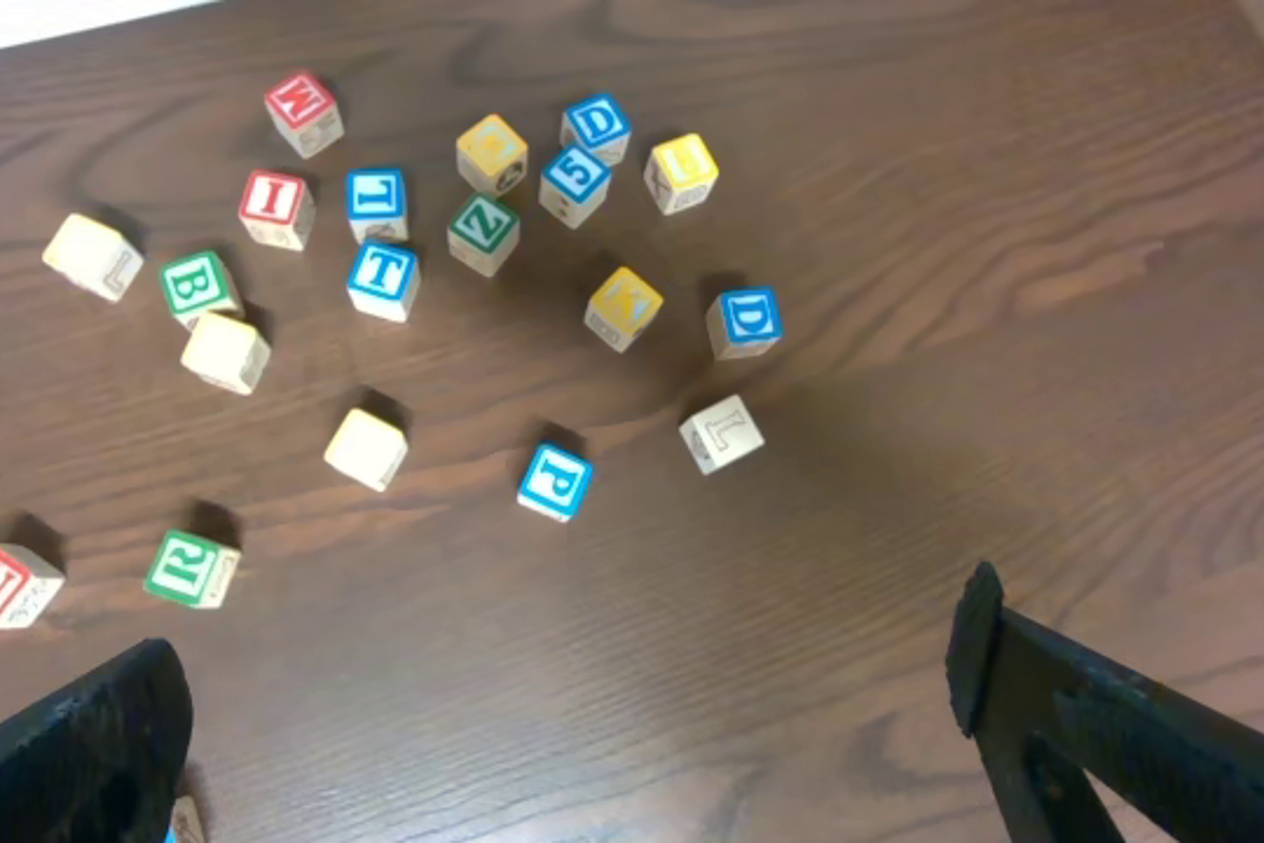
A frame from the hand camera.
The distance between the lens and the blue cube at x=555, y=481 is 0.388 m.
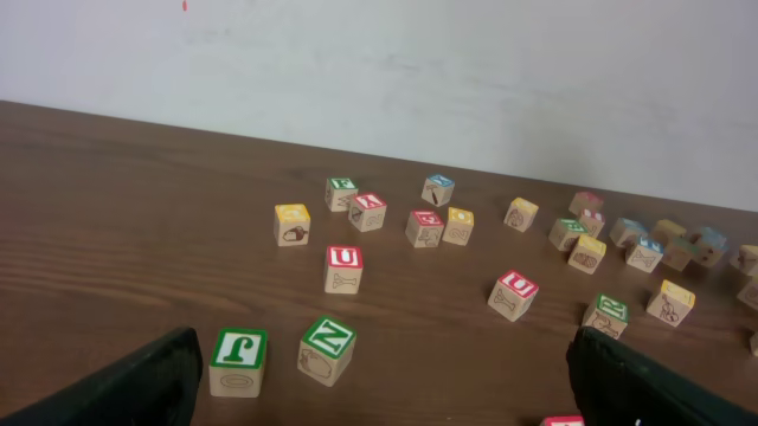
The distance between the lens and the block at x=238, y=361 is 0.234 m.
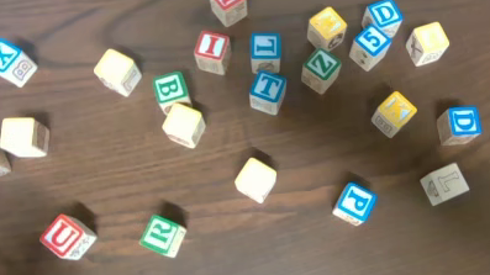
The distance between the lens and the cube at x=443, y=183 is 0.390 m.
